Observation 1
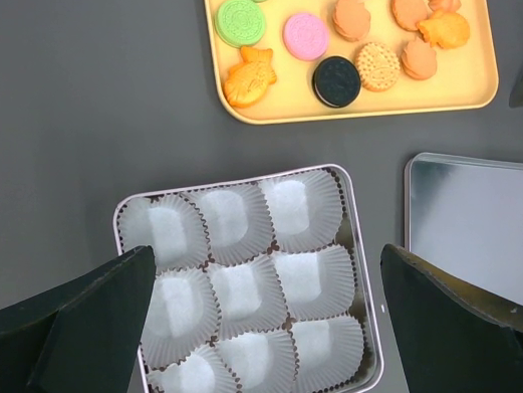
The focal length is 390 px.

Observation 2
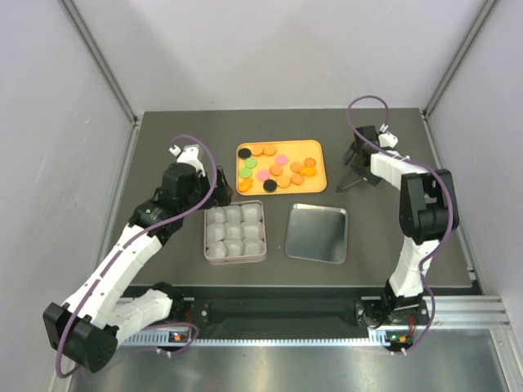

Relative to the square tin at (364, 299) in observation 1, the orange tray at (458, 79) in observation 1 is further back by 9.2 cm.
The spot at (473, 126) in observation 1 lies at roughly 41.7 cm from the camera.
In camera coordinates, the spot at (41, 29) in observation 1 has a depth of 30.7 cm.
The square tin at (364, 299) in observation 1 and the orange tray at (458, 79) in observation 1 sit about 26.0 cm from each other.
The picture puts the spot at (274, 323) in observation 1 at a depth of 30.5 cm.
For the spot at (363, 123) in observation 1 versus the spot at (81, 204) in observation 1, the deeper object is the spot at (363, 123) in observation 1.
